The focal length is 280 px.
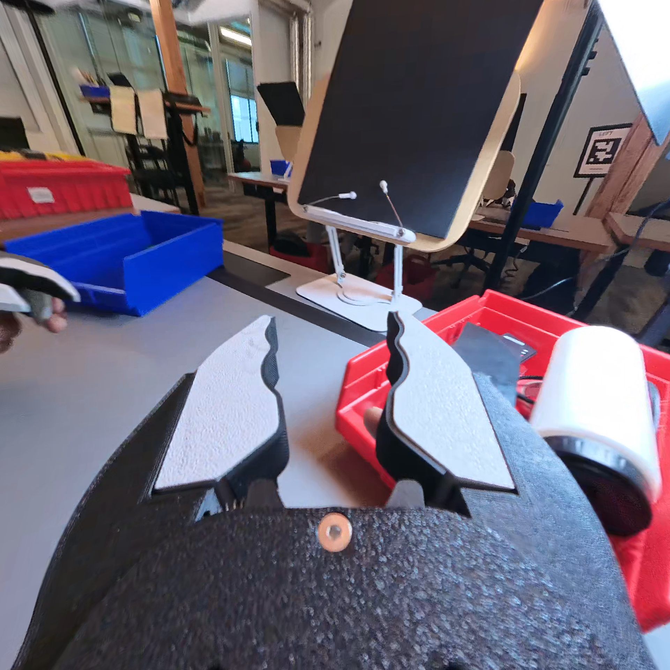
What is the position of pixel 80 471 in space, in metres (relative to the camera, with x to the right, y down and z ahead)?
(-0.232, 0.124, 0.257)

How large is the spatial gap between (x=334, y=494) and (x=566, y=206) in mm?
4547

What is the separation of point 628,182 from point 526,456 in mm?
2622

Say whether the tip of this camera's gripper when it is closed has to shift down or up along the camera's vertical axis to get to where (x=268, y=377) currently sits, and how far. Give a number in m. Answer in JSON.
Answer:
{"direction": "down", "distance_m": 0.023}

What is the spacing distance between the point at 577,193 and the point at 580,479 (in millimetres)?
4455

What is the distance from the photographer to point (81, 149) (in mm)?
3647

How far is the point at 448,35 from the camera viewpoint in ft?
1.232

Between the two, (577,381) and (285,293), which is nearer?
(577,381)

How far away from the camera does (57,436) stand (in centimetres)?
28.2

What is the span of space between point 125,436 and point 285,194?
2204 millimetres

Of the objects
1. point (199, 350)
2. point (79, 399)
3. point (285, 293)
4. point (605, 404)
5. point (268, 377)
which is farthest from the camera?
point (285, 293)

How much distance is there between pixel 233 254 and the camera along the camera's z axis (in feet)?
2.440

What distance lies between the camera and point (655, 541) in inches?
6.19

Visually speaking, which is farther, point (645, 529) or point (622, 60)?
point (622, 60)

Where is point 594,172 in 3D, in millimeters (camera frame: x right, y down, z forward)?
(1883, -1183, 2043)

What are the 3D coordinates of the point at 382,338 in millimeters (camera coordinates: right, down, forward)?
(78, 6, 466)

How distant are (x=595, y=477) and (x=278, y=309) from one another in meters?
0.463

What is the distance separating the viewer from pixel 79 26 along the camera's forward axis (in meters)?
4.284

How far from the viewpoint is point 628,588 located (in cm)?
15.0

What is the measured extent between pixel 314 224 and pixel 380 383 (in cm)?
249.7

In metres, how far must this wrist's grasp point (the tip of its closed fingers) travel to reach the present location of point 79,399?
0.352

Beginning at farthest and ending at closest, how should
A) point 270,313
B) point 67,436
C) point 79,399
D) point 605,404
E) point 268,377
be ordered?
point 270,313, point 79,399, point 67,436, point 605,404, point 268,377

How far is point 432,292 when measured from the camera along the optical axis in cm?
235.1

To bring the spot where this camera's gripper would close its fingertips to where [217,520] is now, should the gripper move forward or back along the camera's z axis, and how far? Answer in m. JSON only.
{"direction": "back", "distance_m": 0.093}

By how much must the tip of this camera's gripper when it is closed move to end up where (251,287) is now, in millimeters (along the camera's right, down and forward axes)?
(-177, -93, 453)

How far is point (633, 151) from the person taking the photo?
1698mm
